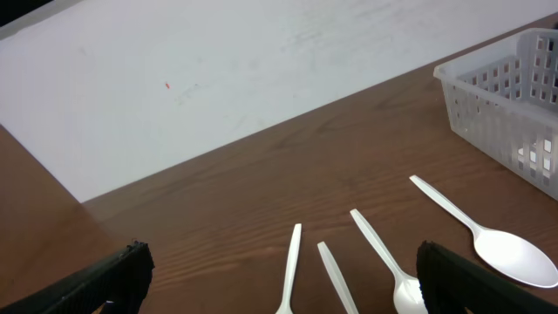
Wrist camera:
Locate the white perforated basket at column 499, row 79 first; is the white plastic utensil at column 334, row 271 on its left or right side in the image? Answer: Left.
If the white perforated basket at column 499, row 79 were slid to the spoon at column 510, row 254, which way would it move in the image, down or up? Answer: Down.
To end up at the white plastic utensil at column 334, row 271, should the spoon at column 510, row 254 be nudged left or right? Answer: Left.
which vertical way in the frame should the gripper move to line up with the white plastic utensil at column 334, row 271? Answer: Down.
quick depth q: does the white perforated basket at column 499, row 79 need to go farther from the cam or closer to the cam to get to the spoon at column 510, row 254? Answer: Closer.
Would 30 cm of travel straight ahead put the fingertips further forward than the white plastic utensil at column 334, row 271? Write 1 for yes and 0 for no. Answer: 1
